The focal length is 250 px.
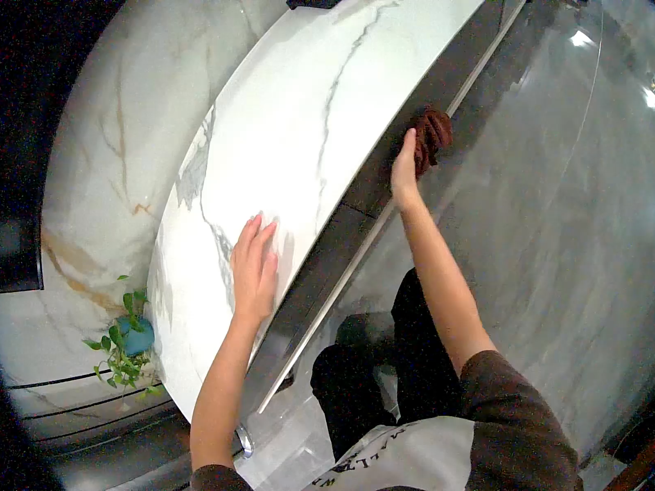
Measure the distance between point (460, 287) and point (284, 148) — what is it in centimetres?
31.5

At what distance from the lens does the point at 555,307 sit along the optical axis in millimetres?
433

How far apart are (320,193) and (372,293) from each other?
0.464 metres

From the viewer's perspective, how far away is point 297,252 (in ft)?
1.052

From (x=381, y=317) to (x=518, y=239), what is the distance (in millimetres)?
431

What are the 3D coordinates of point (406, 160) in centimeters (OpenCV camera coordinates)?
(10.9, -12.2, 33.1)

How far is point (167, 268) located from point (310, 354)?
53.4cm

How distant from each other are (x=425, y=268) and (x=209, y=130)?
18.84 inches

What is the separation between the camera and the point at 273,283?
0.311 m

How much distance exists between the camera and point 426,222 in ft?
1.115

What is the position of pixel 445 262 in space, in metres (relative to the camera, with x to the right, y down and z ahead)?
(0.162, 0.023, 0.321)

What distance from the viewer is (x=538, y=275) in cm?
47.7

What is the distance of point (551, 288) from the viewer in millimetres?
448

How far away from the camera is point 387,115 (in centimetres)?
27.4

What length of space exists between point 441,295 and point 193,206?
456 mm

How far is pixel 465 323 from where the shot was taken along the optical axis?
280mm

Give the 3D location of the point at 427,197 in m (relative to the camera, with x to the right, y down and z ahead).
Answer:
(0.270, -0.134, 0.638)

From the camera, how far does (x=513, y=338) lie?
19.44 inches
